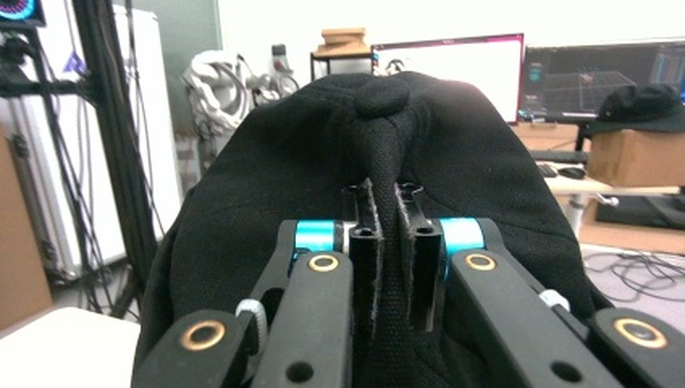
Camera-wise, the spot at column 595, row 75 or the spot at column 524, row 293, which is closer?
The spot at column 524, row 293.

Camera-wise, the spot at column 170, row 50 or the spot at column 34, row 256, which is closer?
The spot at column 34, row 256.

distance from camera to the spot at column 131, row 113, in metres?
Around 1.2m.

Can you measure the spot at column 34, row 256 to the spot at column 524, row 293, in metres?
Around 2.3m.

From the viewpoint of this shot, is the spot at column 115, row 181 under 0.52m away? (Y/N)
N.

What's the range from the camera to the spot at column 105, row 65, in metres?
Around 1.1m.

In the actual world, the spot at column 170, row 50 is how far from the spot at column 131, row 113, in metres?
Around 1.8m.

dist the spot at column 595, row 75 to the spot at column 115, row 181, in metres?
Around 1.9m.

